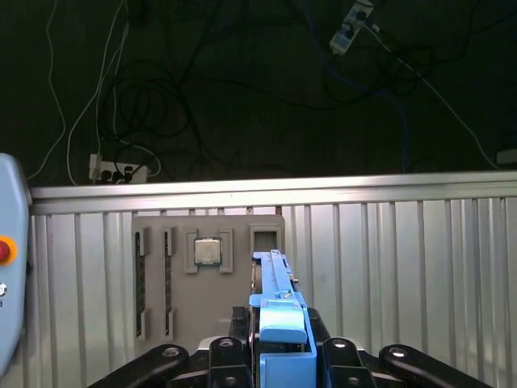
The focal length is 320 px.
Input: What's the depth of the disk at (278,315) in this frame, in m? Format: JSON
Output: {"answer_m": 0.13}
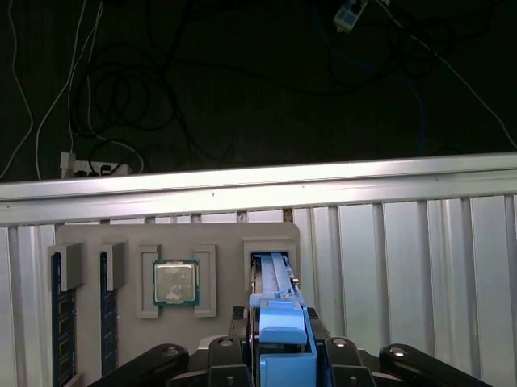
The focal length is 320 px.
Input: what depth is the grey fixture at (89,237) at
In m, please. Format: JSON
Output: {"answer_m": 0.27}
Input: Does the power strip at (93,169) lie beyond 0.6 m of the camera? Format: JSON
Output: {"answer": true}
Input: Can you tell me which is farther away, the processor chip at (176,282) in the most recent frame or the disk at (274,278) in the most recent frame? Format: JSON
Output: {"answer": "processor chip"}
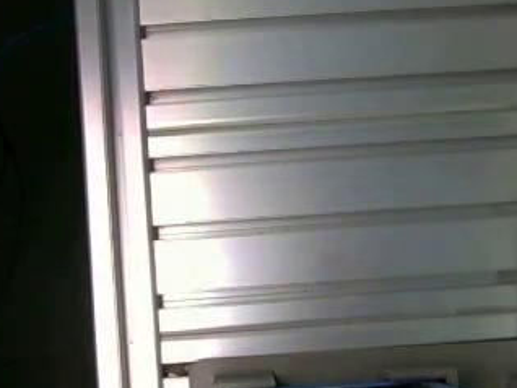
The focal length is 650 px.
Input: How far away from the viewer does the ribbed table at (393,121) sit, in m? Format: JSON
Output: {"answer_m": 0.39}
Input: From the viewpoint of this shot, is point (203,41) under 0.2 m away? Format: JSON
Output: {"answer": false}
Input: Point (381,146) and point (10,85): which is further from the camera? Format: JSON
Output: {"answer": "point (10,85)"}
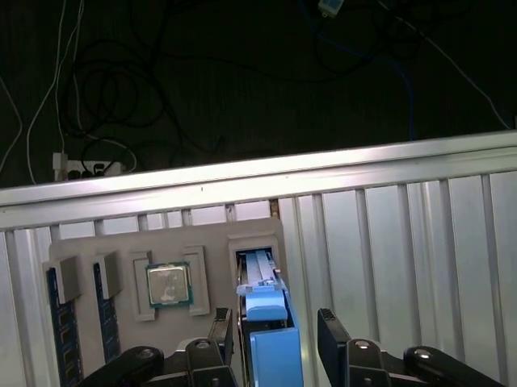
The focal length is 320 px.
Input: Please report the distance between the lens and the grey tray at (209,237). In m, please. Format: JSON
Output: {"answer_m": 0.28}
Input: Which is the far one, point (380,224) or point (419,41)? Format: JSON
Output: {"answer": "point (419,41)"}
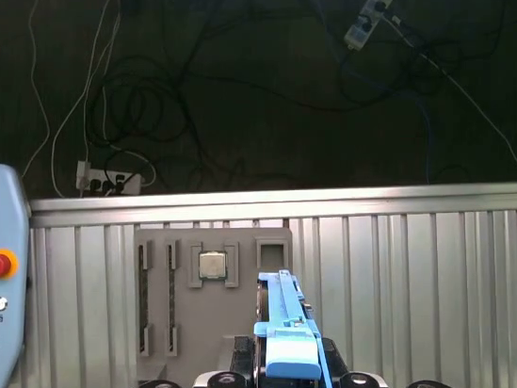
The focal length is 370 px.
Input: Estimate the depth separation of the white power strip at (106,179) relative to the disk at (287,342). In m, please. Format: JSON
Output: {"answer_m": 1.19}
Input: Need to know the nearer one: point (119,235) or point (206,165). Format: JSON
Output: {"answer": "point (119,235)"}
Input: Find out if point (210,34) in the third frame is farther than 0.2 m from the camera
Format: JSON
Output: {"answer": true}
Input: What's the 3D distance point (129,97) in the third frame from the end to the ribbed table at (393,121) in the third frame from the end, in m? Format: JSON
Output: {"answer_m": 0.16}
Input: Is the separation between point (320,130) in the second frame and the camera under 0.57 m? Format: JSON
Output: {"answer": false}
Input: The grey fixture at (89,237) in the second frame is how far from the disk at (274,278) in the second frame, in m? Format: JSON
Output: {"answer_m": 0.17}
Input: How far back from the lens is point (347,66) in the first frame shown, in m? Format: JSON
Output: {"answer_m": 1.27}
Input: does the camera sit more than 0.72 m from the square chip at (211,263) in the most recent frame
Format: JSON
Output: {"answer": false}
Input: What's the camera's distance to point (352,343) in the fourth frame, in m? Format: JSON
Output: {"answer_m": 0.11}
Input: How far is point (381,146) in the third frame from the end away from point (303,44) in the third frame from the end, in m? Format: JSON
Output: {"answer_m": 0.08}
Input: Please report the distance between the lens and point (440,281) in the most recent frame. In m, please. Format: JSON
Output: {"answer_m": 0.49}
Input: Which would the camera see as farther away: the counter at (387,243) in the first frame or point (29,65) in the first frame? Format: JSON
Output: {"answer": "point (29,65) in the first frame"}
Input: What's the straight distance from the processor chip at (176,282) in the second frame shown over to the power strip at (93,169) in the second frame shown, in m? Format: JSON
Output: {"answer_m": 0.98}
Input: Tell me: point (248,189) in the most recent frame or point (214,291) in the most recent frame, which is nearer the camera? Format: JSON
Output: {"answer": "point (214,291) in the most recent frame"}
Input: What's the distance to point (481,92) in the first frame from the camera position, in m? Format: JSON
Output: {"answer_m": 1.28}
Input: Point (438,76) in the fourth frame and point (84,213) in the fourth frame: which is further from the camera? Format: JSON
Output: {"answer": "point (438,76) in the fourth frame"}
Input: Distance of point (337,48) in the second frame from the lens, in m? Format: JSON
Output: {"answer_m": 1.12}
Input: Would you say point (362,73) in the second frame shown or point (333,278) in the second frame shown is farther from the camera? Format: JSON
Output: {"answer": "point (362,73) in the second frame shown"}
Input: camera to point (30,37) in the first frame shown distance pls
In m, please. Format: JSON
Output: {"answer_m": 1.26}
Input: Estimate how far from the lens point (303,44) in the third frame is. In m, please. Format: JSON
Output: {"answer_m": 0.39}
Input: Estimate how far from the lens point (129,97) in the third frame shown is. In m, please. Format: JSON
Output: {"answer_m": 0.38}
